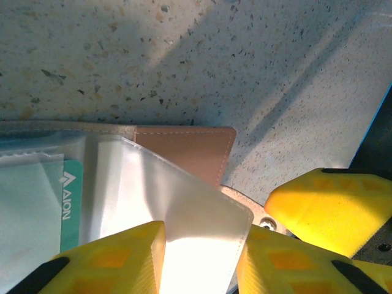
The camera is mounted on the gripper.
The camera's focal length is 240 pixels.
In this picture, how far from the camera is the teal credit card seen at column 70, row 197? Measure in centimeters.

Approximately 7.8 centimeters.

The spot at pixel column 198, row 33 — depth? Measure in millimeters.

Approximately 101 millimeters.

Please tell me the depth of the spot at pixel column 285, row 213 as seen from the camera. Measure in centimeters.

Approximately 12.8 centimeters.

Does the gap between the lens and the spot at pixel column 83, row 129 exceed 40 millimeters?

Yes.

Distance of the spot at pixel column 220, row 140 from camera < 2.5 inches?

No.

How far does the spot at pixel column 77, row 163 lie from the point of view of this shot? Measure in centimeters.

Approximately 7.5 centimeters.

